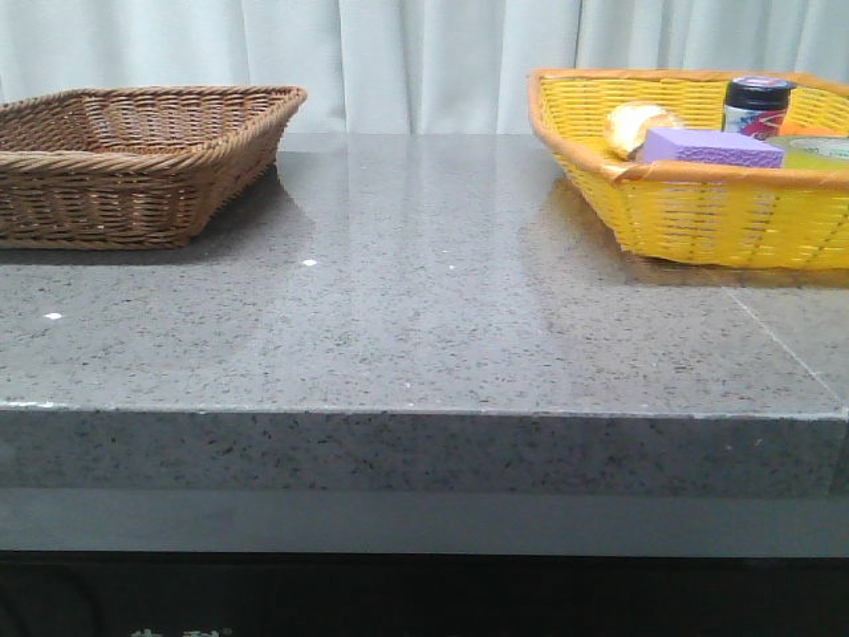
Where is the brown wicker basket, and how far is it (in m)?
(231, 134), 0.669 m
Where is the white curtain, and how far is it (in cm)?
(361, 67), 79.8 cm
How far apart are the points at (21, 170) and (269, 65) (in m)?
0.50
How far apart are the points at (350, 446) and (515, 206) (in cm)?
65.1
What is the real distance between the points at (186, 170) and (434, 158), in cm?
52.1
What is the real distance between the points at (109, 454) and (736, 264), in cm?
33.5
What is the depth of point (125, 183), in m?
0.36
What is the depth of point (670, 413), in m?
0.25
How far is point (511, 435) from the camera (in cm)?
25.2
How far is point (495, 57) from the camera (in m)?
0.82
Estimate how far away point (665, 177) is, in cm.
32.4
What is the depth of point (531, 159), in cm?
84.1
